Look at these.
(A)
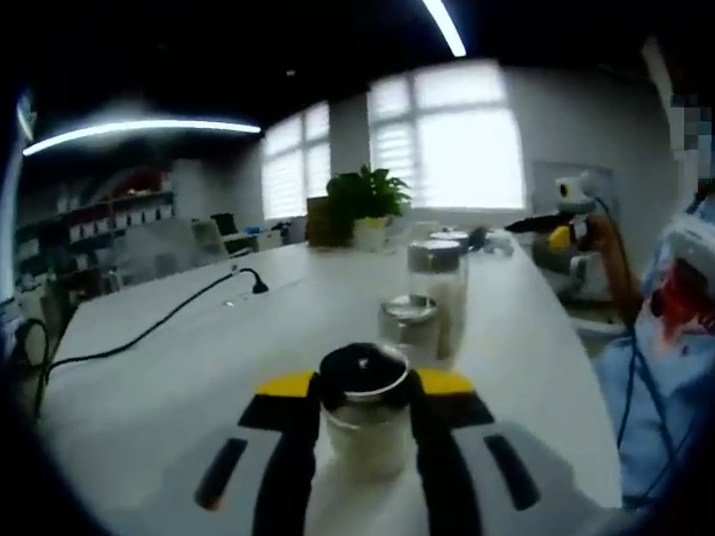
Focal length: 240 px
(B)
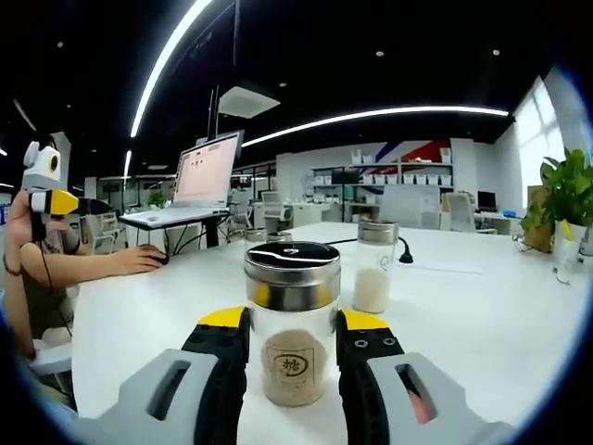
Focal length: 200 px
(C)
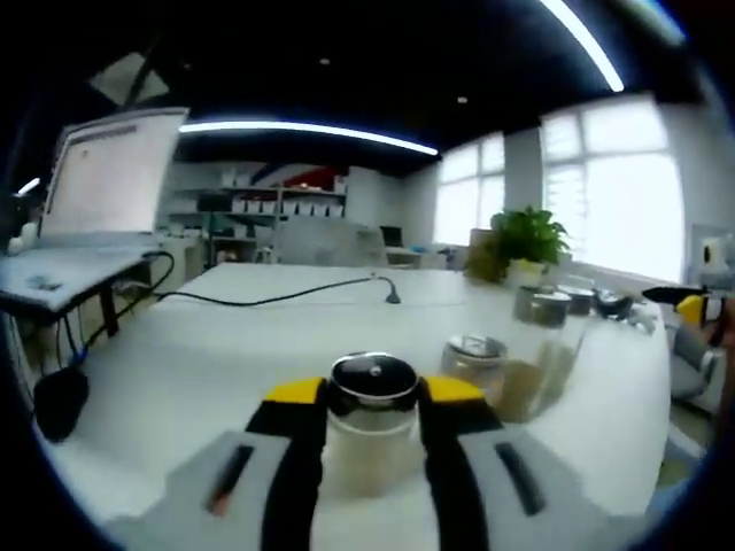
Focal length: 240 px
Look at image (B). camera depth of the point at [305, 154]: 557.0 cm
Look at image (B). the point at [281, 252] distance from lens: 10.5 cm
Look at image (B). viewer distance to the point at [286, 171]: 581.3 cm
